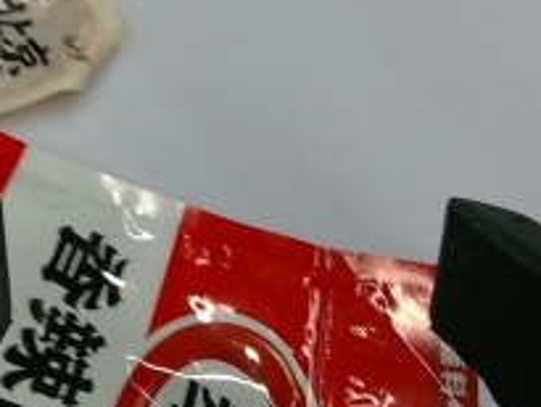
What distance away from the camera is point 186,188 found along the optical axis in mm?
204

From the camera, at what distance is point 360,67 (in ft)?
0.893

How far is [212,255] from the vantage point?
0.194 m

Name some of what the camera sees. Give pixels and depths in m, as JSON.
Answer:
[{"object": "white table", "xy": [352, 46], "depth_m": 0.277}]

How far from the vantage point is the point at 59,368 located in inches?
6.11

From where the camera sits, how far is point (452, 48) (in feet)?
0.999

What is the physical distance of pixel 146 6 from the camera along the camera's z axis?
0.241 meters

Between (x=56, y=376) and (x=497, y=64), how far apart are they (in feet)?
0.861

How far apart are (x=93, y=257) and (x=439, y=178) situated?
15.1 cm

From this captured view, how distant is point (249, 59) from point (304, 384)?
0.451 feet

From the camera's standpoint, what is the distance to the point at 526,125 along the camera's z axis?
11.62 inches

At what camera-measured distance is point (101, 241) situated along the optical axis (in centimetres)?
18.0

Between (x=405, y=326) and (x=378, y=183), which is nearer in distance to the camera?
(x=405, y=326)

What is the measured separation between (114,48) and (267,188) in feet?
0.275

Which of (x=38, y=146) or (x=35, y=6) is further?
(x=35, y=6)

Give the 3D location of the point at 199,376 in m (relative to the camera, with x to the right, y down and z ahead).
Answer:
(-0.022, 0.052, 0.171)

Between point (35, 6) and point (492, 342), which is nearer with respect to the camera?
point (492, 342)

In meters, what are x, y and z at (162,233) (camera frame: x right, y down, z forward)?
(-0.037, 0.010, 0.191)
